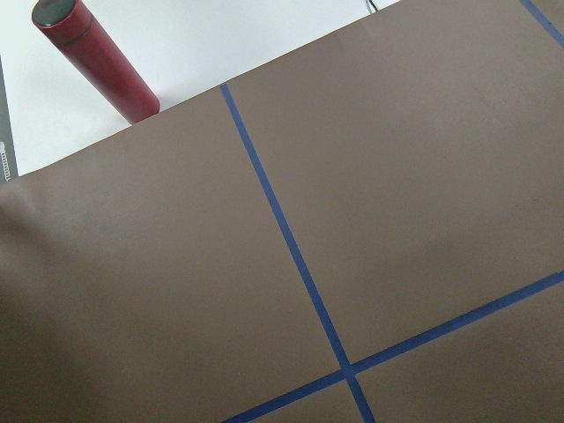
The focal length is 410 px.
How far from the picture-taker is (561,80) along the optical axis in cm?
47.8

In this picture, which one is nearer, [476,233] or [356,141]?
[476,233]

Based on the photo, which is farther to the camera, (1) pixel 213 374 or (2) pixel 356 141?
(2) pixel 356 141

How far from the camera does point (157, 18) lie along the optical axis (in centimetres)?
77.0

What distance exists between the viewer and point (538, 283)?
0.410m

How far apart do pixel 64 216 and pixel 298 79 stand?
357mm

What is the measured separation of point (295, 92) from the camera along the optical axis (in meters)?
0.539

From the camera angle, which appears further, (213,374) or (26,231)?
(26,231)

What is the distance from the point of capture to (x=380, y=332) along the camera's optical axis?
420 millimetres

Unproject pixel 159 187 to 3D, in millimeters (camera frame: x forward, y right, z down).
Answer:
(527, -158, -34)

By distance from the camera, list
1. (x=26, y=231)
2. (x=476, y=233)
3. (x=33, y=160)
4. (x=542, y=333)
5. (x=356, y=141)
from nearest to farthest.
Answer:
(x=542, y=333)
(x=476, y=233)
(x=356, y=141)
(x=26, y=231)
(x=33, y=160)

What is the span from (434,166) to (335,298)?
0.189 m

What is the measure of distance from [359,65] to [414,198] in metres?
0.197

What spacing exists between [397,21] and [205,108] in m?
0.282

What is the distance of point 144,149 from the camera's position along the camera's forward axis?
0.552 m

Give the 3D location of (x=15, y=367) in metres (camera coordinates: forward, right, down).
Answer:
(0.479, -0.314, 0.180)

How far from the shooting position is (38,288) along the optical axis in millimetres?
509

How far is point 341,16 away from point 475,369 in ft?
1.900

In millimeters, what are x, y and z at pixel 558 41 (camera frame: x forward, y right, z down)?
(496, 337, -210)

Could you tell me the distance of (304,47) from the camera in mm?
561

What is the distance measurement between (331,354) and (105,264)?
29.2 centimetres

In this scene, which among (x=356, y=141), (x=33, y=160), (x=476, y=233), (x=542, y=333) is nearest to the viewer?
(x=542, y=333)

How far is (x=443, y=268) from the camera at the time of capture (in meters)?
0.431
